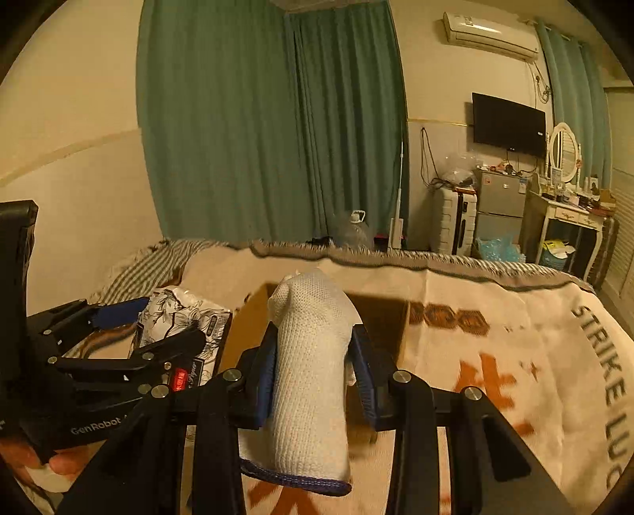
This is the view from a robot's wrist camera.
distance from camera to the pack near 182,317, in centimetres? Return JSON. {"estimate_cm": 17}
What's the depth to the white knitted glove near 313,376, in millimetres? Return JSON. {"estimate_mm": 88}
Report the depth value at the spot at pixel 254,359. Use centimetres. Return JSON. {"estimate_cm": 9}
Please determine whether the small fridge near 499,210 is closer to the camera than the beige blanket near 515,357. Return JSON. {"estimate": false}
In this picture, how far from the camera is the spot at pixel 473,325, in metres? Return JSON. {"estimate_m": 0.36}
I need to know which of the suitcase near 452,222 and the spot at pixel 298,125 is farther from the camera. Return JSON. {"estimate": "spot at pixel 298,125"}
